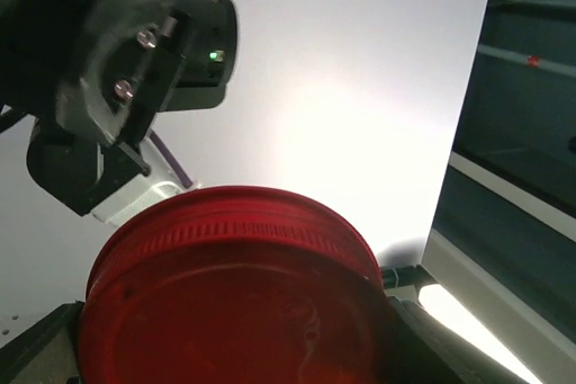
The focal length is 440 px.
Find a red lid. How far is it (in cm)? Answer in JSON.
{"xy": [235, 313], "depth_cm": 7.7}
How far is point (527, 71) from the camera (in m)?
1.872
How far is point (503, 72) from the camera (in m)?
1.989
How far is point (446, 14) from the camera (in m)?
0.739
